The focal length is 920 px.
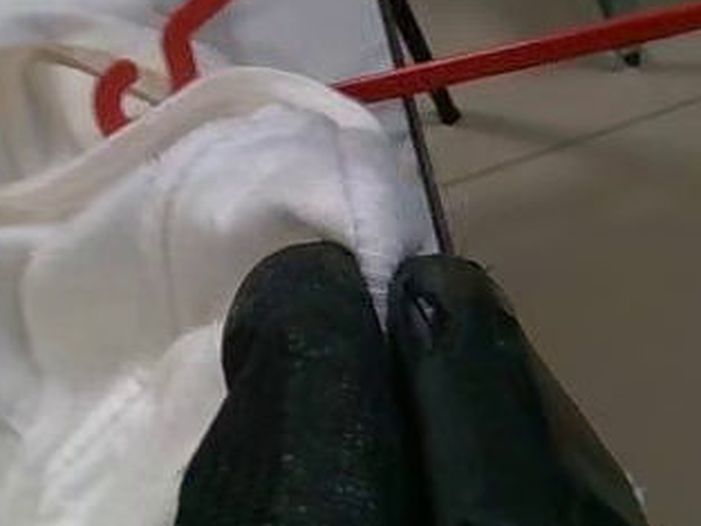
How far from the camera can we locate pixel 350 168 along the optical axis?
99 mm

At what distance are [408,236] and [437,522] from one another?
0.04 meters

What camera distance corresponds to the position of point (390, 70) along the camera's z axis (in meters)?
0.27

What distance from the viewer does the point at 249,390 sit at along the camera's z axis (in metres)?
0.07

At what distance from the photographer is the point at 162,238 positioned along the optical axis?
0.13 m

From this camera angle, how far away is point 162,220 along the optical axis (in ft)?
0.42

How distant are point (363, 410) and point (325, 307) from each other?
0.042ft

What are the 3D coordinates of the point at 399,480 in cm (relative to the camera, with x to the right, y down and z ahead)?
(0.3, 1.5, 6.3)

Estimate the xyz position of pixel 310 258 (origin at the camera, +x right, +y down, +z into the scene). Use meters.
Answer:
(-0.004, 0.000, 0.084)

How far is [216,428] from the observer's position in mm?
69

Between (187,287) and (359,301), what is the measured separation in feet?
0.17

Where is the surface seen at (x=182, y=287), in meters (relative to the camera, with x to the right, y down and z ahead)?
(-0.024, 0.004, 0.128)

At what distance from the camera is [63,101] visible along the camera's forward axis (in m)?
0.26

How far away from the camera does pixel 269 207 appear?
10.3 centimetres

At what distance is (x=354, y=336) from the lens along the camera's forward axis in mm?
73

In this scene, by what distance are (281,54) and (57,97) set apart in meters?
0.07

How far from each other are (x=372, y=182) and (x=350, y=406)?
0.04m
